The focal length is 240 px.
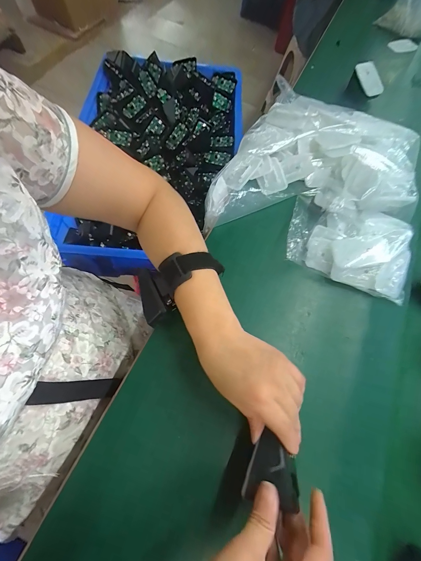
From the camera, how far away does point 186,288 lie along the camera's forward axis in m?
0.248

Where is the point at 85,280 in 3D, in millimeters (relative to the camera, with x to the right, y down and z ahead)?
(-209, 0, 401)

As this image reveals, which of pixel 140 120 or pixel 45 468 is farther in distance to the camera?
pixel 140 120

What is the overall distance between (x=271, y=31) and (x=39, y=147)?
158.9 centimetres

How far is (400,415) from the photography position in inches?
11.50

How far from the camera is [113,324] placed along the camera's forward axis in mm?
374

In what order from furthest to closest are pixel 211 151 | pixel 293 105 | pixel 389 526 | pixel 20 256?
pixel 211 151, pixel 293 105, pixel 389 526, pixel 20 256

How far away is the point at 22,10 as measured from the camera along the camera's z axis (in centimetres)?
127.9

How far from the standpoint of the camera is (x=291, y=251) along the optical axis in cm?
35.1

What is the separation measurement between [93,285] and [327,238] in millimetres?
377

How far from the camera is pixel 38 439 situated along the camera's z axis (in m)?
0.261

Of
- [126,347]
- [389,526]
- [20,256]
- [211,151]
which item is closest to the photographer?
[20,256]

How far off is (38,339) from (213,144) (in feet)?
1.870

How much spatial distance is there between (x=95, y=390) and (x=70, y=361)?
52 mm

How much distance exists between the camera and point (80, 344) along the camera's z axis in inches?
12.01

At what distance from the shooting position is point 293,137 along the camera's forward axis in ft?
1.230

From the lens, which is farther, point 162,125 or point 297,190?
point 162,125

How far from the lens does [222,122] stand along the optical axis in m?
0.595

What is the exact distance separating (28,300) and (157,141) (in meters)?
0.501

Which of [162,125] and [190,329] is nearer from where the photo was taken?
[190,329]

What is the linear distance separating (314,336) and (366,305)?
3.35 inches

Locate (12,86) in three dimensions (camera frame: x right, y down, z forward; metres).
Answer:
(-0.136, -0.133, 0.165)

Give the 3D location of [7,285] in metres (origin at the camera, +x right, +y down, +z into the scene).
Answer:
(-0.144, 0.004, 0.170)
